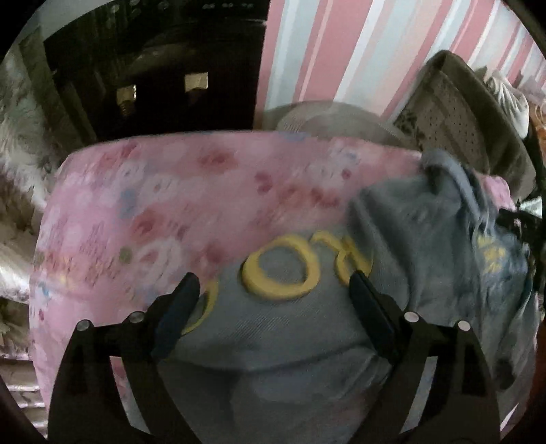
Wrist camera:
### In terms of depth, which comes first from the camera: the spot at pixel (x=171, y=305) or the pink floral cover at (x=153, y=212)? Don't guess: give 'missing' if it isn't shown.
the spot at pixel (x=171, y=305)

### Point to the blue denim jacket, then give the depth in cm. Don't guess: give 'missing' if it isn't shown.
(x=306, y=328), 11.8cm

### How far is the spot at pixel (x=283, y=206) from me, looking through this camera (cm)?
17.9cm

### Say the depth of the spot at pixel (x=356, y=236). Report lengths in cm.
16.7cm

